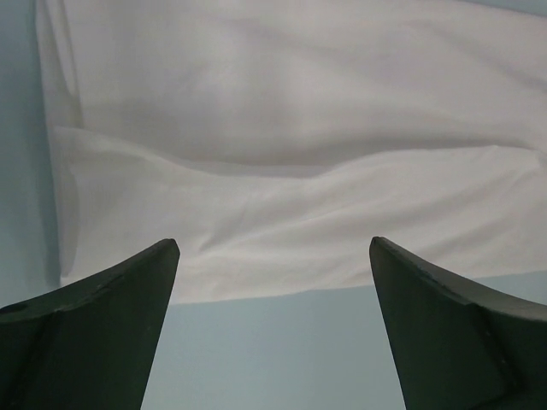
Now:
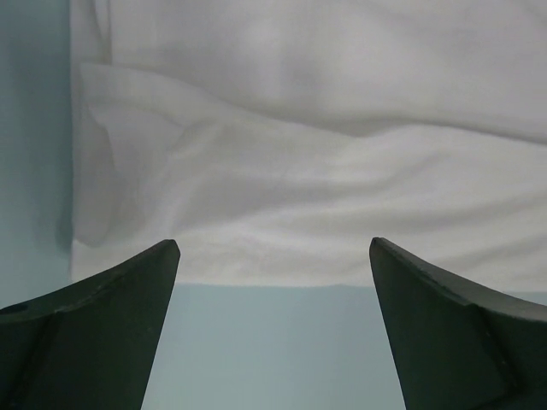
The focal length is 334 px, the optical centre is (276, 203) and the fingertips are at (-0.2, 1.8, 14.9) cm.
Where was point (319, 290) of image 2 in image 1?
[293, 298]
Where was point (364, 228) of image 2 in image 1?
[329, 236]
